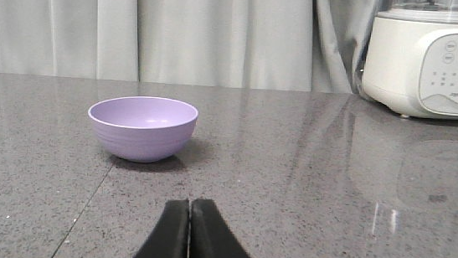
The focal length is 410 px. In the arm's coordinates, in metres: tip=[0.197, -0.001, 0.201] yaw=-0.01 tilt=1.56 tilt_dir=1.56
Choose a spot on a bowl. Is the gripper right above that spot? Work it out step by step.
Bowl: at (142, 129)
Where the gripper would land: below the image
Offset right in the image ≈ -0.044 m
Offset up in the image ≈ 0.318 m
Image right, in the arm's axes = (cos(yaw), sin(yaw)) = (cos(-0.01), sin(-0.01)) = (1.000, -0.010)
Image up, in the arm's axes = (-sin(yaw), cos(yaw)) = (0.010, 1.000)
Move = offset right · image right + offset up · image up = -0.044 · (1.000, -0.010) + 0.318 · (0.010, 1.000) = (-0.041, 0.318) m
Goal = tip + move = (0.197, -0.001) + (-0.041, 0.318) = (0.156, 0.317) m
Distance to move = √((-0.041)² + 0.318²) = 0.321 m
Lined up (within 0.02 m)? 0.321 ≥ 0.02, so no
